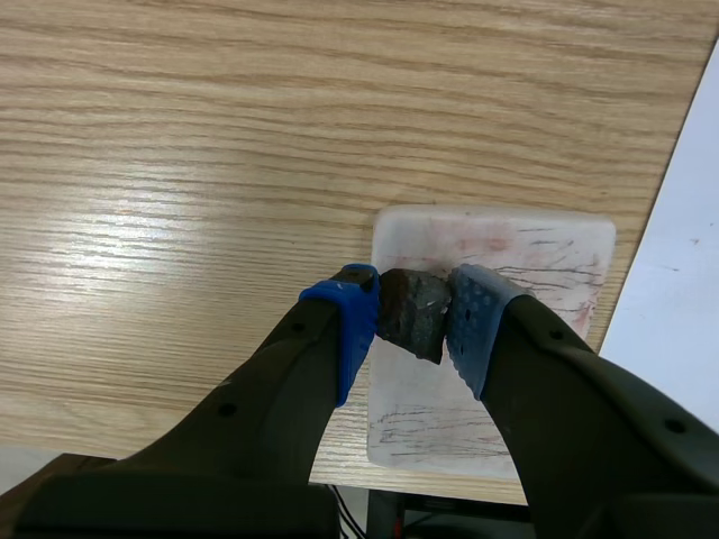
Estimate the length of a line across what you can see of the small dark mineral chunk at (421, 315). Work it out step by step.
Real size ≈ 2.2 cm
Edges: (379, 309), (444, 319)
Apparent size = √((444 − 379)² + (319 − 309)²) = 66 px
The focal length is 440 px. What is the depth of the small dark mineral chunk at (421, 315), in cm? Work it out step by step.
Depth = focal length × real size / apparent size = 440 × 2.2 / 66 = 14.7 cm
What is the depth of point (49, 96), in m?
0.117
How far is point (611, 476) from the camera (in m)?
0.080
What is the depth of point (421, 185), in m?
0.120
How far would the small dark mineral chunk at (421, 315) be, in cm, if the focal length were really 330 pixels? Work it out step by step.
Depth = focal length × real size / apparent size = 330 × 2.2 / 66 = 11.0 cm
